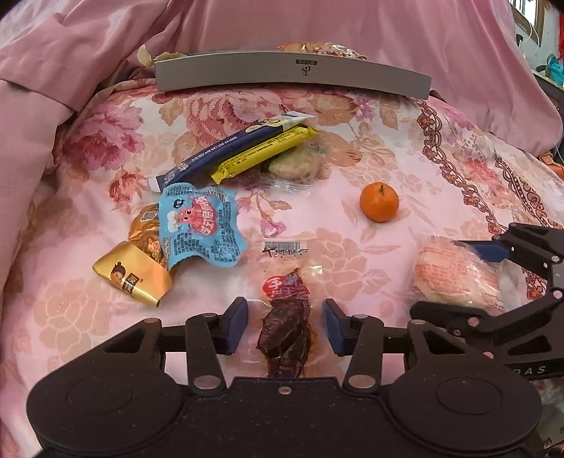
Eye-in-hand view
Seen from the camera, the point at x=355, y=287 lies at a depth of 17.2 cm.
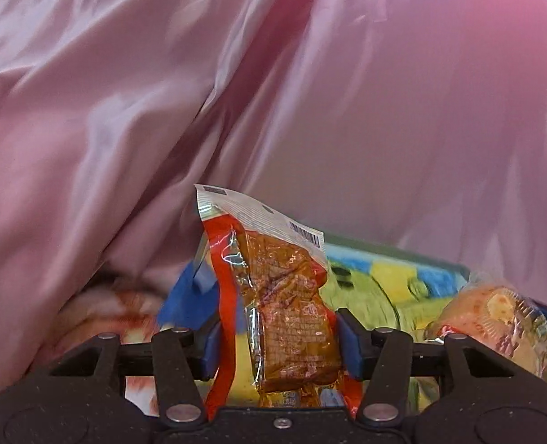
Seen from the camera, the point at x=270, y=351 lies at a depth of 11.9 cm.
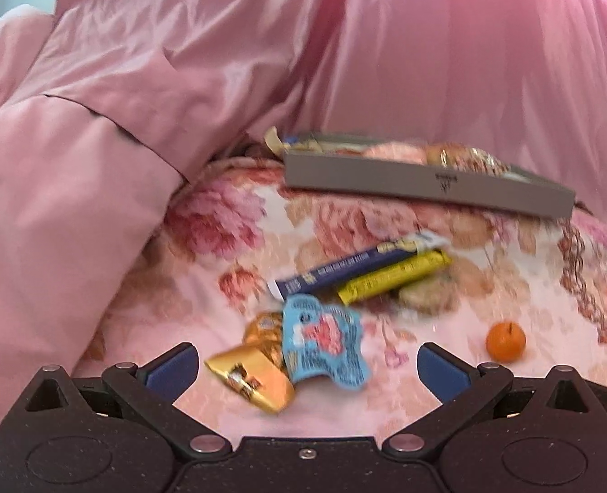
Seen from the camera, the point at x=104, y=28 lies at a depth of 44.7 cm.
